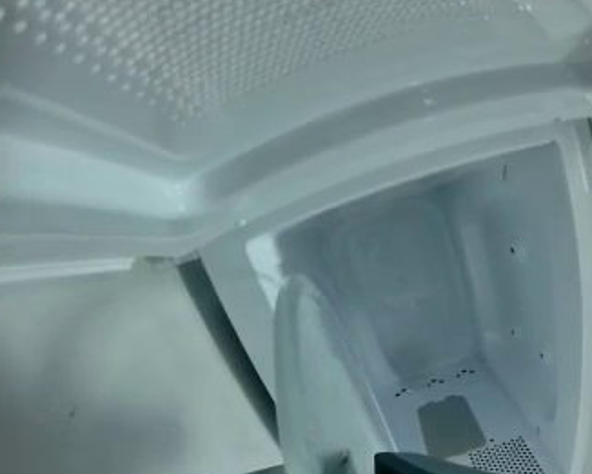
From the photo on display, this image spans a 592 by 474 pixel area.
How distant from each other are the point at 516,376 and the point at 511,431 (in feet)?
0.230

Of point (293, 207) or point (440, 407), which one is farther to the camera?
point (440, 407)

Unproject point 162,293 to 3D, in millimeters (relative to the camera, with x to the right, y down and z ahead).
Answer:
(-74, 28, 147)

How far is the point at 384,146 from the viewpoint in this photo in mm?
112

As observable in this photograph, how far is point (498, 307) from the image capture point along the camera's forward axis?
0.899 feet

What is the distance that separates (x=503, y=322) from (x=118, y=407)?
0.373 m

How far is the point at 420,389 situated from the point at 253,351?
0.317 m

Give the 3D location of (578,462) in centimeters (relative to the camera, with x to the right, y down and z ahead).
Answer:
(23.0, 16.9, 9.8)

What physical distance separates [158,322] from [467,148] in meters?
0.177

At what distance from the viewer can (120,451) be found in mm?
85

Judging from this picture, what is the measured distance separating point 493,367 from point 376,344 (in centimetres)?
17.9

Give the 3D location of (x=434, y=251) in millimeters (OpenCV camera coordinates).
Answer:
(190, 13, 353)

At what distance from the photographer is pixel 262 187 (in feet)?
0.402

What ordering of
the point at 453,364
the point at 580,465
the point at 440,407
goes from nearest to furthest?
1. the point at 580,465
2. the point at 440,407
3. the point at 453,364

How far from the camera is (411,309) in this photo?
363 millimetres

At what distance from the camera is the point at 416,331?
361 mm

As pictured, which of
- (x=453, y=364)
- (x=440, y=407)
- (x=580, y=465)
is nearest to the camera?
(x=580, y=465)

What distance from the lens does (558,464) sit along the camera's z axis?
0.381ft

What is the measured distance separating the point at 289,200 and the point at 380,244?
0.880ft

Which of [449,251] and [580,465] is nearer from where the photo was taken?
[580,465]

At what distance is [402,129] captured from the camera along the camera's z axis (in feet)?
0.351

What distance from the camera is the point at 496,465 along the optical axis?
15.6 cm

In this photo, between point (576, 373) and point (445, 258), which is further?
point (445, 258)
